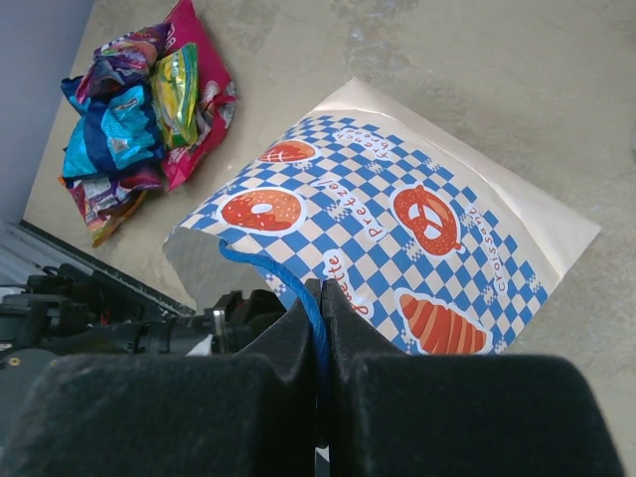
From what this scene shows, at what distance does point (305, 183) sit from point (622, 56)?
447 mm

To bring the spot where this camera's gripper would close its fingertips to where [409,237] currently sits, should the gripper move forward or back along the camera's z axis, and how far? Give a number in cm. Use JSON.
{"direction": "forward", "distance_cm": 7.9}

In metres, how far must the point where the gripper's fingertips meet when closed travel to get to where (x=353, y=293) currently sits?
0.049

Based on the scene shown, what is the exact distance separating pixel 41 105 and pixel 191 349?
706 millimetres

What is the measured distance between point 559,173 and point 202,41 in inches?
20.77

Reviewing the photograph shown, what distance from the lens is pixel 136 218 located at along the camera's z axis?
0.650 m

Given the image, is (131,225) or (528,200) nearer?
(528,200)

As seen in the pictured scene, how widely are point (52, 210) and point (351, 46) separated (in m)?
0.611

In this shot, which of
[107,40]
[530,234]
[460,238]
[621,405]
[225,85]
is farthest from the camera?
[107,40]

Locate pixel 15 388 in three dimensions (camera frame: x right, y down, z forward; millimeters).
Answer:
(-167, 78, 208)

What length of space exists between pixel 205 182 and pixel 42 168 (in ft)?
1.242

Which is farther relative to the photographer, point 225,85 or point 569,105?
point 225,85

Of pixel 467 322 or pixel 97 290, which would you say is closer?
pixel 467 322

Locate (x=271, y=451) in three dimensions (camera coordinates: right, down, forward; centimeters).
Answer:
(-0.6, 2.3, 4.3)

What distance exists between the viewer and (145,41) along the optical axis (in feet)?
1.796

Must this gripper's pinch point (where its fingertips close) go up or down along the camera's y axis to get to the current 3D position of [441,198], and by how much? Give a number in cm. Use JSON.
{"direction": "up", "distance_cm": 4.6}

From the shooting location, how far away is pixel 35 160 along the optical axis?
2.451 ft

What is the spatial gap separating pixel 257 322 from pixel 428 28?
457 mm

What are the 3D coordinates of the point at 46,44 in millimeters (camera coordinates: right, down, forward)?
(-502, -360, 695)

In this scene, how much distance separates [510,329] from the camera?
246mm

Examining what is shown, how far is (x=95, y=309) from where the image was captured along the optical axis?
62.4 centimetres

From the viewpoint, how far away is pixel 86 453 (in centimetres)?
2.9

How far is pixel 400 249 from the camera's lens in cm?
22.2

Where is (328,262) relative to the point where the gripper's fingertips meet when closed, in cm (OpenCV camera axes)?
(0.3, -0.6, 4.8)

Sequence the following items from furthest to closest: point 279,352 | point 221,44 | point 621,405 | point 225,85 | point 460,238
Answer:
point 221,44 → point 225,85 → point 621,405 → point 460,238 → point 279,352

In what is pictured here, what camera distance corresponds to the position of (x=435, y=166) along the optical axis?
273mm

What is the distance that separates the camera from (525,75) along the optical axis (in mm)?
469
